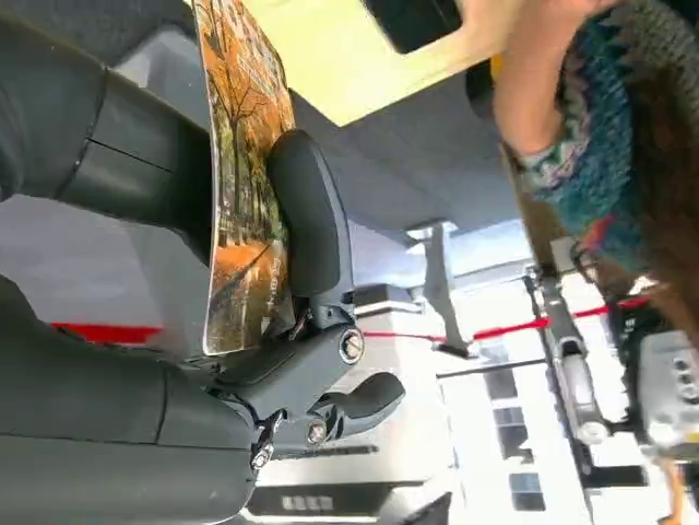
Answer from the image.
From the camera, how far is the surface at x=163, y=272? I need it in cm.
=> 124.1 centimeters
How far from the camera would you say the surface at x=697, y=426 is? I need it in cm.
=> 153.1 centimeters
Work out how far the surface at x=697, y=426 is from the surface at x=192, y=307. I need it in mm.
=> 1549 millimeters
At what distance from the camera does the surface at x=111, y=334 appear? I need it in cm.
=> 122.4 centimeters
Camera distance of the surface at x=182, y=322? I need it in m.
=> 1.185 meters
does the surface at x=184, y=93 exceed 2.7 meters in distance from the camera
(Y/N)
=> N
